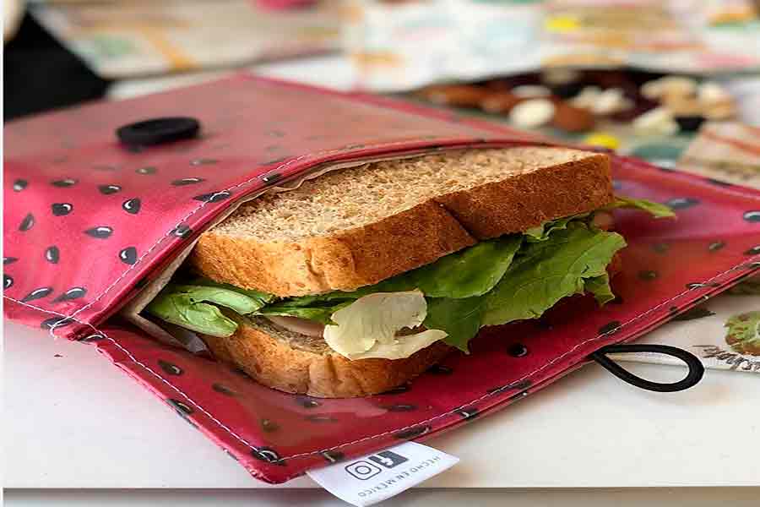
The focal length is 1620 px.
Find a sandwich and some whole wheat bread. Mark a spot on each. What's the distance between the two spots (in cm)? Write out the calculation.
Sandwich: pixel (397, 265), depth ≈ 38.8 cm
Whole wheat bread: pixel (396, 218), depth ≈ 39.1 cm
Gap in the image plane ≈ 1.1 cm
Depth gap = 39.1 − 38.8 = 0.3 cm
Straight-line distance = √(gap in the image plane² + depth gap²) = √(1.1² + 0.3²) = 1.1 cm
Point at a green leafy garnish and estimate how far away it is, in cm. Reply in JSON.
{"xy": [442, 280], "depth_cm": 39.8}
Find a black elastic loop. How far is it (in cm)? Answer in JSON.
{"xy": [657, 350], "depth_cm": 39.7}
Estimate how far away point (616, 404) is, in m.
0.390
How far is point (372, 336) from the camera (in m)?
0.388
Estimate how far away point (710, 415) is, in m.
0.383
